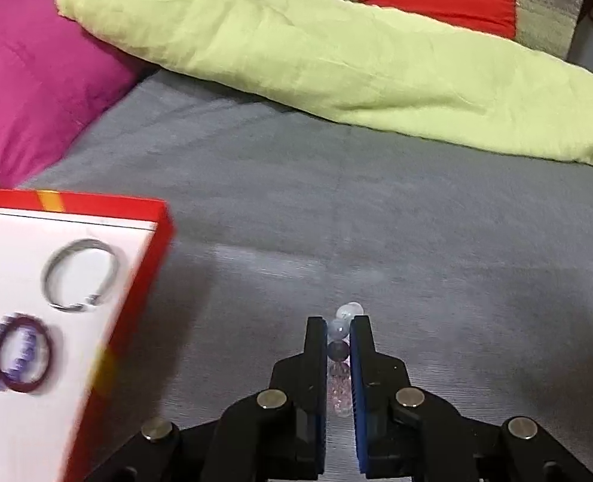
what is distance of the spot at pixel (409, 448) to the camera
(in centimetres)
Answer:
6.9
How far are the spot at pixel (423, 63) and the spot at pixel (182, 371) from each other in centimetres?
Answer:
39.5
From where the camera stands, is the spot at pixel (182, 371) or the spot at pixel (538, 107) closer?
Answer:
spot at pixel (182, 371)
